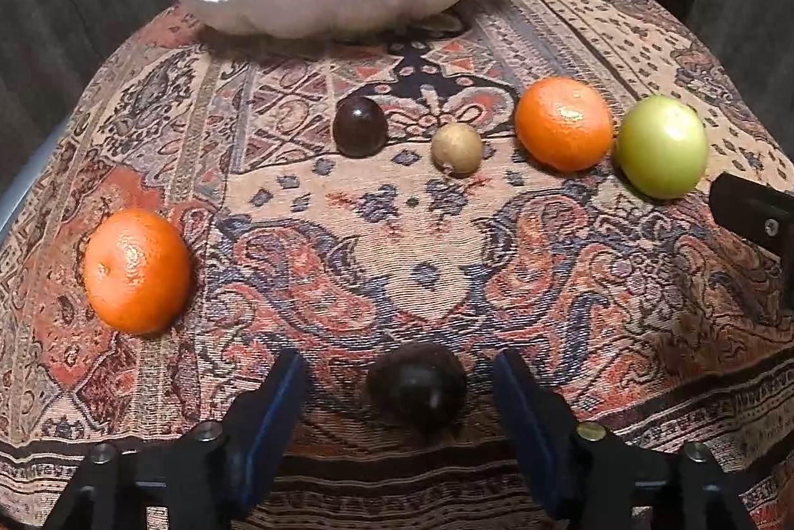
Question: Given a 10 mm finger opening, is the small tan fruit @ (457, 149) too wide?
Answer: yep

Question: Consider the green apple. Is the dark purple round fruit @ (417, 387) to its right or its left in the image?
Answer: left

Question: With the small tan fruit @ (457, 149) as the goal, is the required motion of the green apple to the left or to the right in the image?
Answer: left

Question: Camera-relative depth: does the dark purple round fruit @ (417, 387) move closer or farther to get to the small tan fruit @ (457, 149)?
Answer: farther

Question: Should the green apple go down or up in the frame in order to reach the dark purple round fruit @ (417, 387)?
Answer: down

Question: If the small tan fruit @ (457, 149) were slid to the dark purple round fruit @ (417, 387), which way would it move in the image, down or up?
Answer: down

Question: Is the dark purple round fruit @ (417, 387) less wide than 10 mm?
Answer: nope

